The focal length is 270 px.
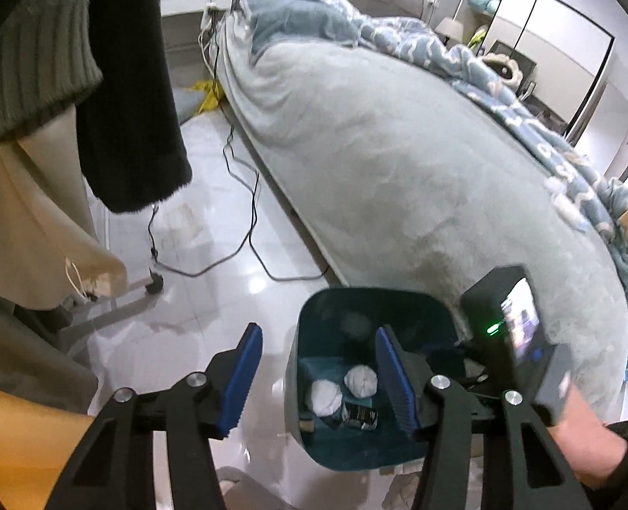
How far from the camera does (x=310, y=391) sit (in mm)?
467

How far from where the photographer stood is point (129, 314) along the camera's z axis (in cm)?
49.9

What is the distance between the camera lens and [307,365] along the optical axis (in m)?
0.507

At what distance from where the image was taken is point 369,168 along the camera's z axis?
40.2cm

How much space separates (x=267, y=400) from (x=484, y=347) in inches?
18.03

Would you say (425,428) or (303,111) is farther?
(303,111)

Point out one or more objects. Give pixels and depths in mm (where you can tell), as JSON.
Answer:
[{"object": "teal trash bin", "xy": [365, 300], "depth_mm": 352}, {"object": "slipper", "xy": [253, 503]}, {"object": "small black wrapper", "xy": [360, 415], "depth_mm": 446}, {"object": "grey-covered bed", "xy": [406, 158], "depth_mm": 348}]

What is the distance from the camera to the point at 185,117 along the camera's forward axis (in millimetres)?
982

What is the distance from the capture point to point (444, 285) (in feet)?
1.039

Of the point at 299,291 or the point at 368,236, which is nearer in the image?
the point at 368,236

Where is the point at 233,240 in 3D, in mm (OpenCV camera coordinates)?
(-212, -39, 680)

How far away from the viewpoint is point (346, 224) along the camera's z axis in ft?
1.577

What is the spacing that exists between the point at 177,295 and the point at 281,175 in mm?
397

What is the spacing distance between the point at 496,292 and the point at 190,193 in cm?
82.3

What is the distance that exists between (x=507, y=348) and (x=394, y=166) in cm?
30.6

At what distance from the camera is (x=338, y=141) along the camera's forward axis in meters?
0.452

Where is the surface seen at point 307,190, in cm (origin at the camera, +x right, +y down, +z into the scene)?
(-1.5, -14.3, 57.8)

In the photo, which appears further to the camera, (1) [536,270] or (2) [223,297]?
(2) [223,297]
